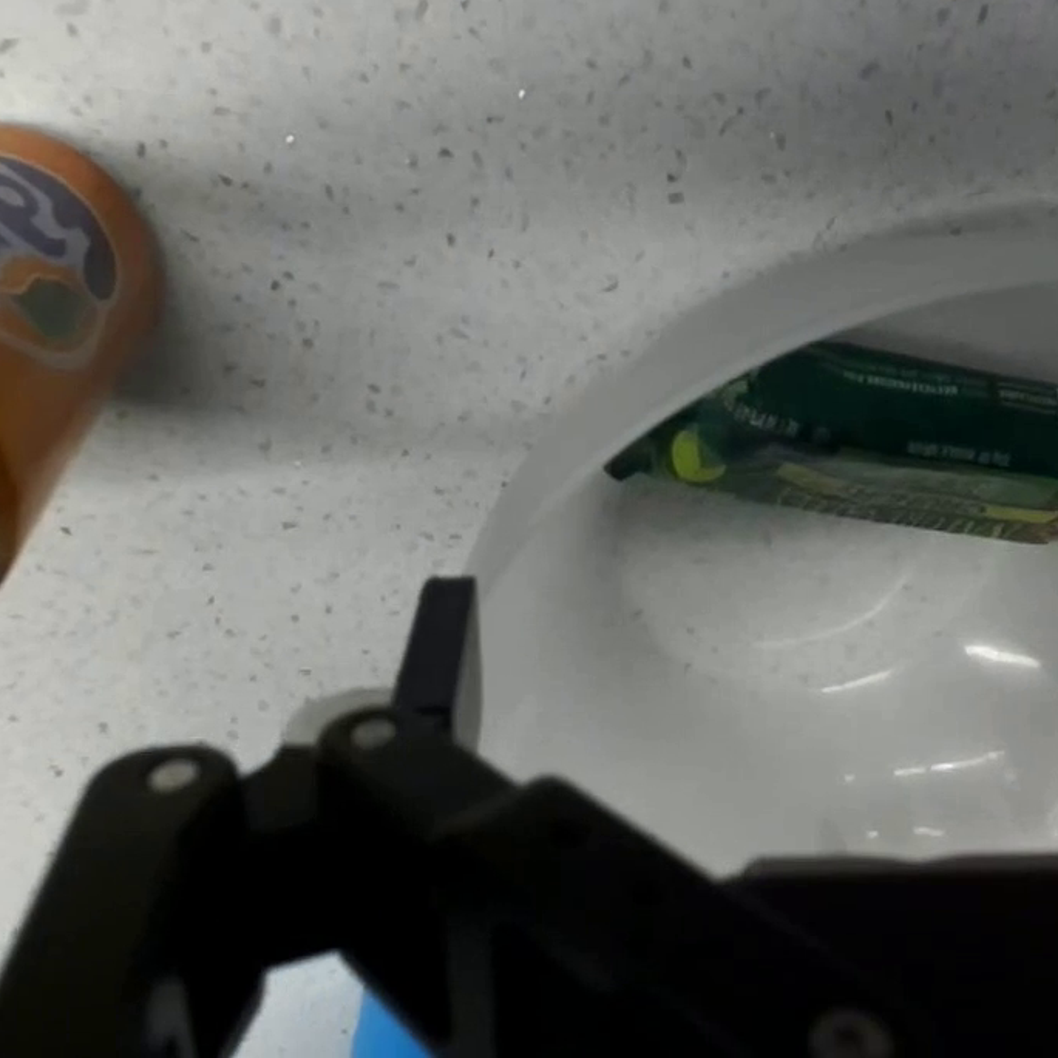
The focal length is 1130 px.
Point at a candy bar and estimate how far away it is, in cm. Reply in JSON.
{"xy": [901, 440], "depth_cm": 23.1}
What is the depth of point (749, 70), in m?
0.23
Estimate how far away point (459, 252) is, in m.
0.24
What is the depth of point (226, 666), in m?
0.29
